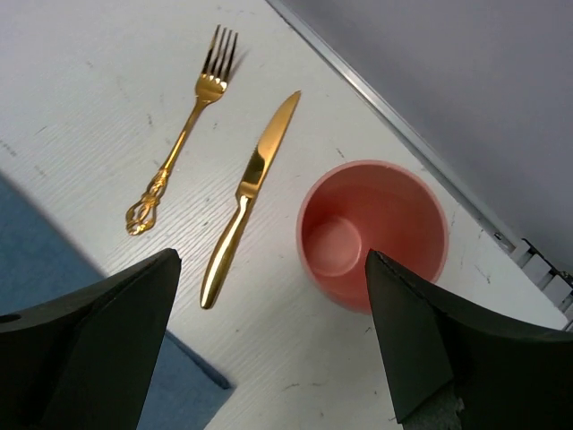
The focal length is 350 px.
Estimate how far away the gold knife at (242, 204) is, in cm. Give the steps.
Physical size ≈ 20.5 cm
Endpoints: (201, 306), (286, 99)
Apparent size = √((286 − 201)² + (306 − 99)²) = 224 px
Depth = focal length × physical size ÷ apparent size = 350 × 20.5 ÷ 224 = 32.0 cm
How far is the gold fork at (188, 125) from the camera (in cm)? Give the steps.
Physical size ≈ 21.4 cm
Endpoints: (135, 235), (234, 32)
Apparent size = √((234 − 135)² + (235 − 32)²) = 226 px
Depth = focal length × physical size ÷ apparent size = 350 × 21.4 ÷ 226 = 33.1 cm
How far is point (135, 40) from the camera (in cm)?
33.0
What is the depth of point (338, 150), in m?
0.331
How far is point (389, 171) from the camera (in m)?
0.206
